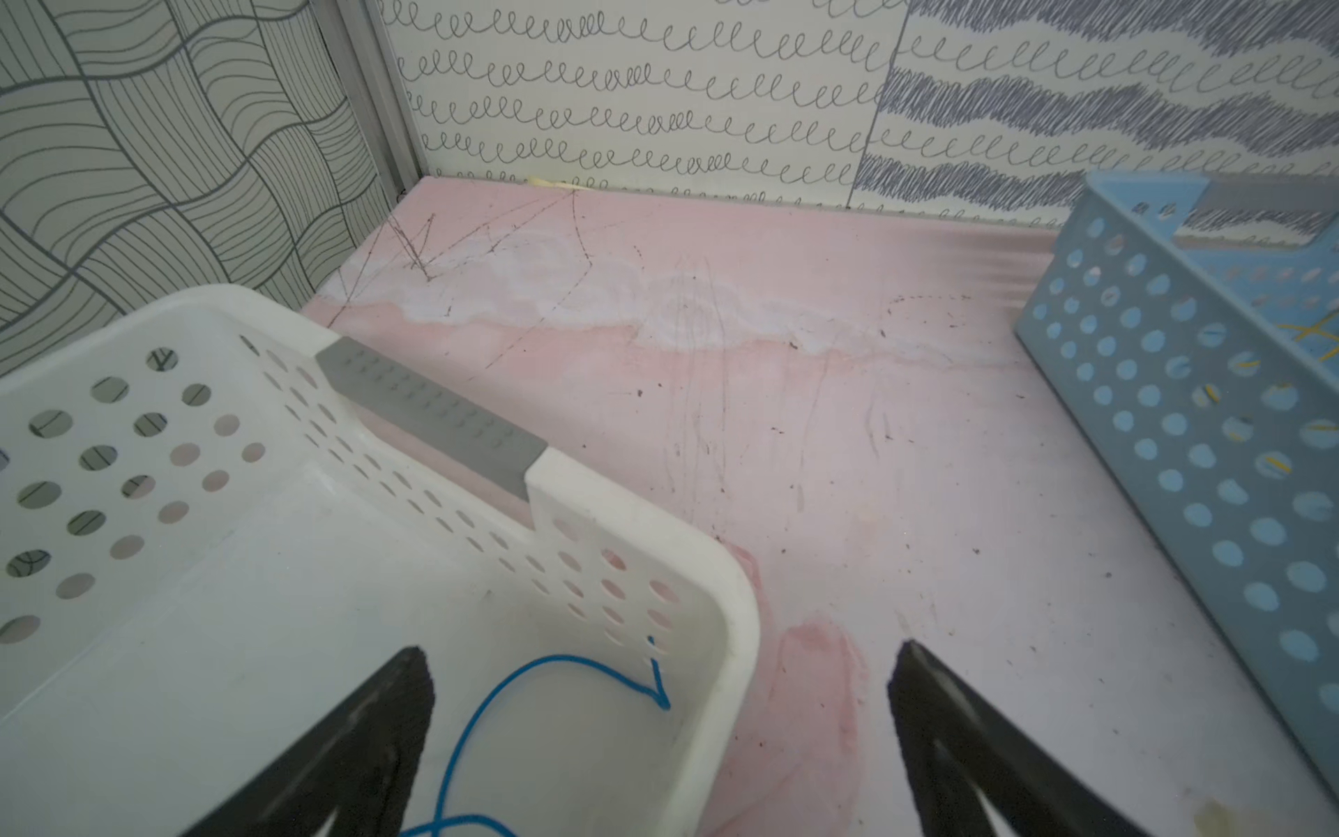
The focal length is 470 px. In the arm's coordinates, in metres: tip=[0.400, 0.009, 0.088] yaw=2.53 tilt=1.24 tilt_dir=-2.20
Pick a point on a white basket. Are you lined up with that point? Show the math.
White basket: at (724, 602)
Spot straight below the gripper: (654, 750)
Gap right in the picture ≈ 0.015 m
Gap up in the picture ≈ 0.014 m
Picture right, in the arm's axes = (cos(yaw), sin(yaw)) = (cos(2.53), sin(2.53)) = (-0.819, 0.574)
Picture up, in the arm's axes = (-sin(yaw), cos(yaw)) = (-0.574, -0.819)
Move = gap right × picture right + gap up × picture up = 0.015 × (-0.819, 0.574) + 0.014 × (-0.574, -0.819) = (-0.020, -0.003) m
Goal = tip + move = (0.400, 0.009) + (-0.020, -0.003) = (0.380, 0.006) m
Length of the move = √((-0.020)² + (-0.003)²) = 0.02022 m
Lined up (within 0.02 m)? 0.02022 ≥ 0.02, so no
